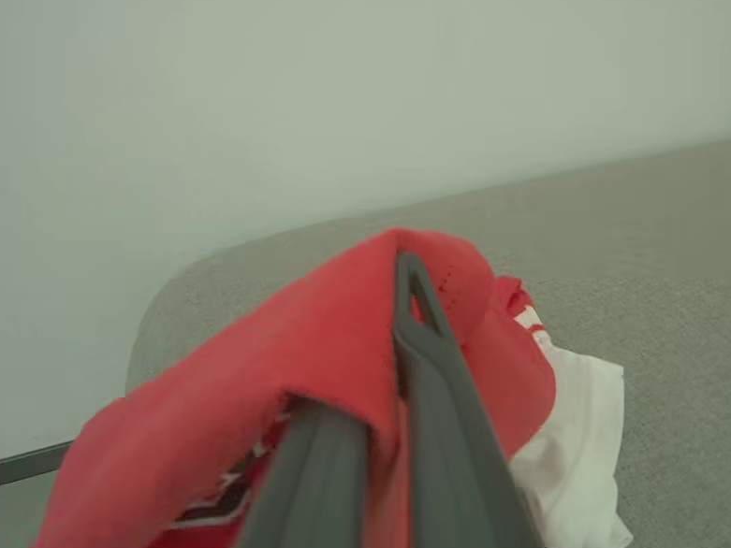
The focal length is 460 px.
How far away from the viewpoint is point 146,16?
1.022 ft

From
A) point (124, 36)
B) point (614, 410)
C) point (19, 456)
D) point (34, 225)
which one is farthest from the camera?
point (19, 456)

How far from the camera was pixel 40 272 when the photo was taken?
1.460 feet

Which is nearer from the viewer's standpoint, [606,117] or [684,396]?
[684,396]

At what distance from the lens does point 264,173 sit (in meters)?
0.421

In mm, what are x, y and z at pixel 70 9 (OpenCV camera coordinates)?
(-200, -180, 298)

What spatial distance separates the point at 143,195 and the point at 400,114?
24.2 cm

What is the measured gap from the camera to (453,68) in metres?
0.386

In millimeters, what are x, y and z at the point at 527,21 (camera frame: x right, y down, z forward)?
(135, -209, 367)

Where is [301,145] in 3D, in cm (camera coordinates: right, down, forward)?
(-5.6, -11.6, 40.9)

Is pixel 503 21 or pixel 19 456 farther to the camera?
pixel 19 456

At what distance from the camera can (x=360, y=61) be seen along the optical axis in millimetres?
365

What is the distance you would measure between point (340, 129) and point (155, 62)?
0.155 meters

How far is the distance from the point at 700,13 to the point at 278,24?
37.1cm

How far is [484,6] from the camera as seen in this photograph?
35.2cm

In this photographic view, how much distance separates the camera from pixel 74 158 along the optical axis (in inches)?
14.64

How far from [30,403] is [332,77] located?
54.6 centimetres

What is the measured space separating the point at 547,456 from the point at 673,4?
404 mm

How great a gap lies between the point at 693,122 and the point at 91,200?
605mm

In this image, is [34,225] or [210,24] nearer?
[210,24]

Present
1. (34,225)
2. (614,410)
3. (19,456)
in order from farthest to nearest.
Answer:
(19,456), (34,225), (614,410)

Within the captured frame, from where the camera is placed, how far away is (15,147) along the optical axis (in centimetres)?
35.5

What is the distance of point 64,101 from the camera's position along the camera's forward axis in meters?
0.339
